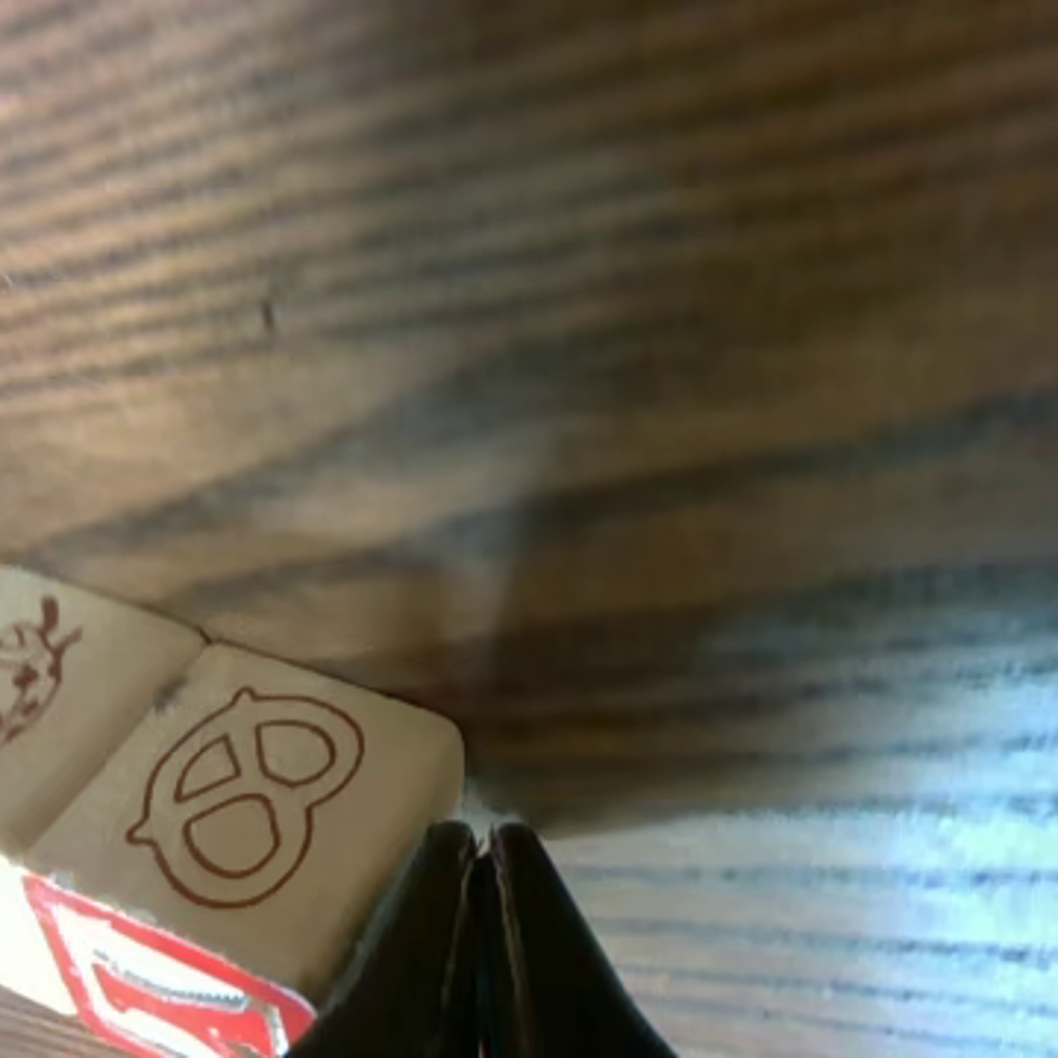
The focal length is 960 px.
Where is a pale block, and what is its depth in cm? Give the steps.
Pixel: (236, 836)
Edge pixels: (189, 942), (312, 675)
Size in the image = √((312 - 189)² + (942 - 675)²) = 294 px
True size ≈ 2.8 cm
Depth = focal length × true size / size in the image = 960 × 2.8 / 294 = 9.1 cm
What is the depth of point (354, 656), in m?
0.10
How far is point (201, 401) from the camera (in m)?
0.08
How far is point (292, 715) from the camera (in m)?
0.09
